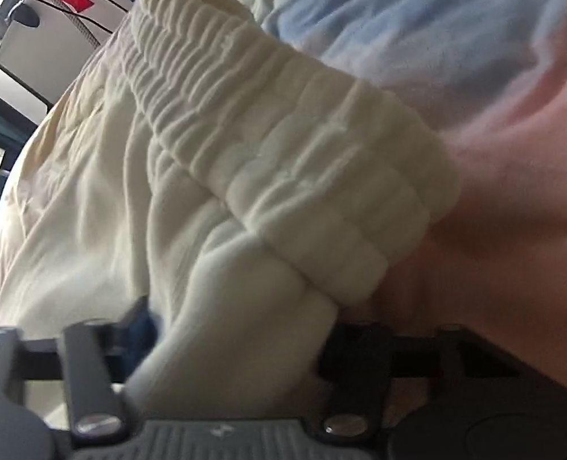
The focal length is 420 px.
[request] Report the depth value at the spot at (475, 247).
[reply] Somewhere near 14.0 cm.
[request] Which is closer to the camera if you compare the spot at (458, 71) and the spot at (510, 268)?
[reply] The nearer one is the spot at (510, 268).
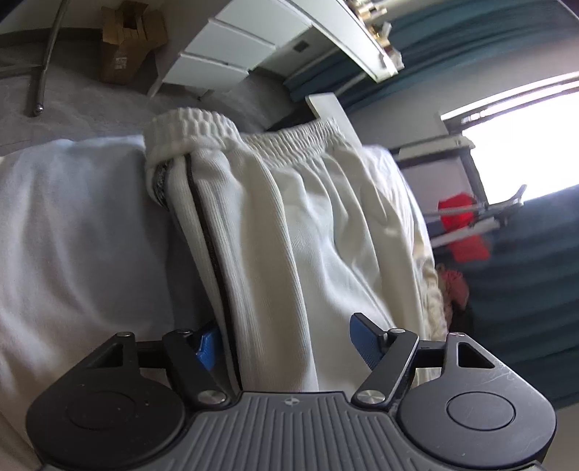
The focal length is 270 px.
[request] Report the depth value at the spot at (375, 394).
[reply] Somewhere near 5.9 cm.
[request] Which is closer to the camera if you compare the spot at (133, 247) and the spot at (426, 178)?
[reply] The nearer one is the spot at (133, 247).
